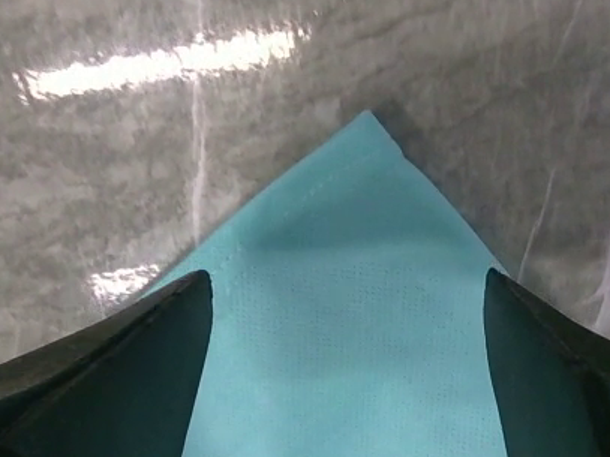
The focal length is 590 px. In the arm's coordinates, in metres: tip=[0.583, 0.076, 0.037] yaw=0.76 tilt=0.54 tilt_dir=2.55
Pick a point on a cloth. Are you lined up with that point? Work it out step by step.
Cloth: at (345, 445)
Spot straight below the gripper: (356, 253)
Error right in the image ≈ -0.005 m
Error up in the image ≈ -0.070 m
Image right, in the arm's axes = (cos(yaw), sin(yaw)) = (cos(0.76), sin(0.76)) = (0.725, 0.689)
Image up, in the arm's axes = (-sin(yaw), cos(yaw)) = (-0.689, 0.725)
Move = error right · image right + error up · image up = -0.005 · (0.725, 0.689) + (-0.070) · (-0.689, 0.725) = (0.045, -0.054) m
Target = tip + move = (0.583, 0.076) + (0.045, -0.054) = (0.628, 0.022) m
Distance to move = √(0.045² + (-0.054)²) = 0.070 m
Lined up (within 0.02 m)? 0.070 ≥ 0.02, so no
